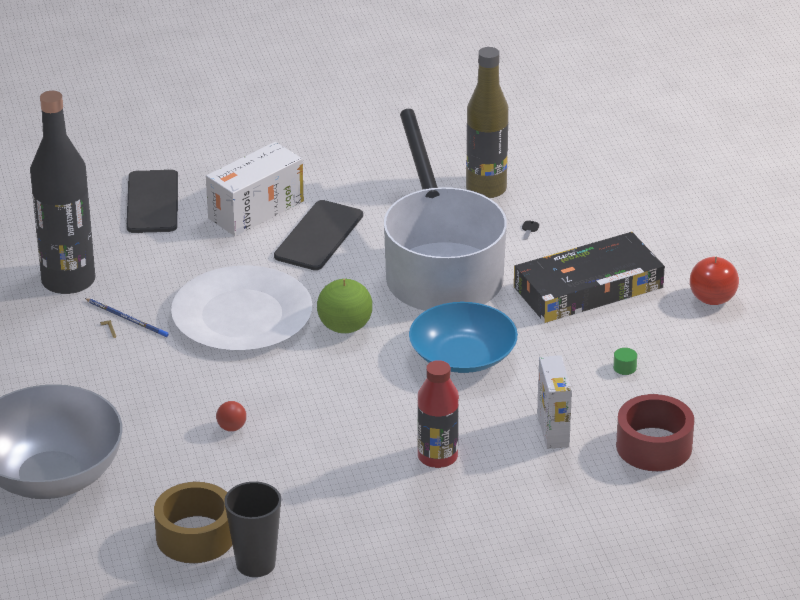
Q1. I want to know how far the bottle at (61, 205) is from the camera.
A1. about 369cm

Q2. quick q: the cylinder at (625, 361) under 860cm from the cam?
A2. yes

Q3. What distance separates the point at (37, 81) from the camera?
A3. about 422cm

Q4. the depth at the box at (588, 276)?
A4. about 374cm

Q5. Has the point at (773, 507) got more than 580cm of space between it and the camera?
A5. no

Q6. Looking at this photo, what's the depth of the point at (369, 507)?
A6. about 341cm

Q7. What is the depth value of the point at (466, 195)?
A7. about 381cm

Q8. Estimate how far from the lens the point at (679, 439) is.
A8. about 345cm

